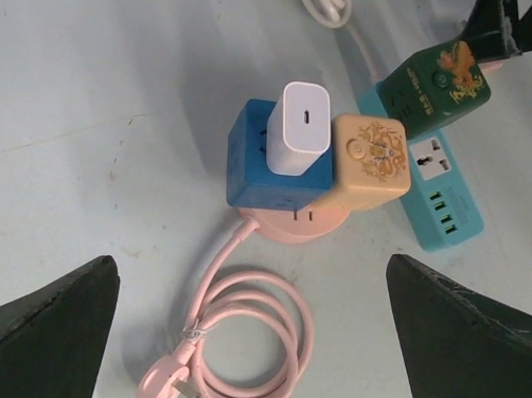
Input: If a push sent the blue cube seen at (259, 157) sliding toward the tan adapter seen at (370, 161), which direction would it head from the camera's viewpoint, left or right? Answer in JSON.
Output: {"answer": "right"}
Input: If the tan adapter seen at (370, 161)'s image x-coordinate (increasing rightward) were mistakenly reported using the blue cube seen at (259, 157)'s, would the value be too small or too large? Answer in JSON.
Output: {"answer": "too small"}
